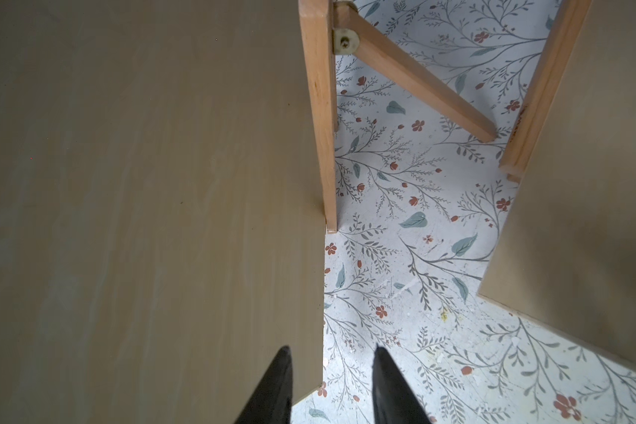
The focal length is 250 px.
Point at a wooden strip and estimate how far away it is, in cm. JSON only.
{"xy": [377, 50], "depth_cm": 16.6}
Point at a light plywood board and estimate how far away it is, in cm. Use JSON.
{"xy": [598, 261], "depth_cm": 14.7}
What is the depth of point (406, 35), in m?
0.396
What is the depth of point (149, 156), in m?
0.110
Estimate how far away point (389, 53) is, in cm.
17.4
